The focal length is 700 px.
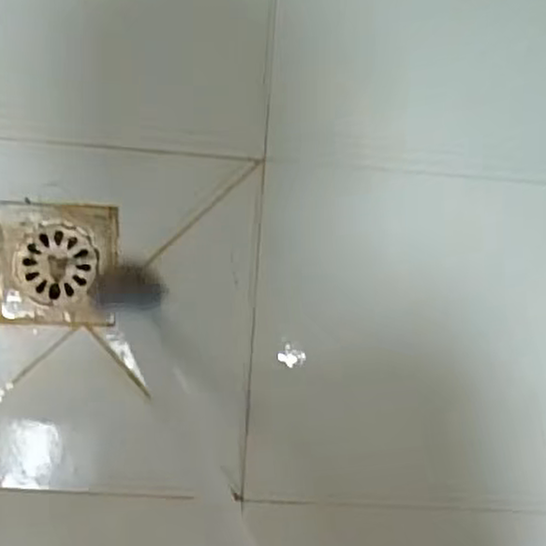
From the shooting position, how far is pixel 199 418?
60.4cm

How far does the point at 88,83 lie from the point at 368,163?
0.265 metres

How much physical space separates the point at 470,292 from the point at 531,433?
0.143 metres

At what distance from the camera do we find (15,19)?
58.1 centimetres

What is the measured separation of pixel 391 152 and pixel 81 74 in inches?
11.35

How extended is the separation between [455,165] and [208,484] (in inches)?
14.65

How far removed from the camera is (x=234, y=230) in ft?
1.971

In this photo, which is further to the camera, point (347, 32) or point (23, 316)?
point (347, 32)

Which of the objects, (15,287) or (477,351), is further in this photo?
(477,351)

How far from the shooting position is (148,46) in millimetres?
585

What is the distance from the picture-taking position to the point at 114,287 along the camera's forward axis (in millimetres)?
600

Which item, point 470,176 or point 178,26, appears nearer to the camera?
point 178,26

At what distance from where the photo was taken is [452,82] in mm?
663

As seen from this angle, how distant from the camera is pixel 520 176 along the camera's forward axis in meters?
0.649

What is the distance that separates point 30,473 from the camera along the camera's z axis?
1.952 feet

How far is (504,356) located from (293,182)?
26.0 centimetres

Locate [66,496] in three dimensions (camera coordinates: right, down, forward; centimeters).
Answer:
(-18.4, 19.9, 60.5)

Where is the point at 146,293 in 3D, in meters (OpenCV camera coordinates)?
(-0.109, 0.018, 0.601)

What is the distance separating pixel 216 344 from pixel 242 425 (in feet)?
0.247

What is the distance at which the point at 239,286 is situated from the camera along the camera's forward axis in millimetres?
601

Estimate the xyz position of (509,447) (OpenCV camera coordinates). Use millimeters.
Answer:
(223, 164, 642)
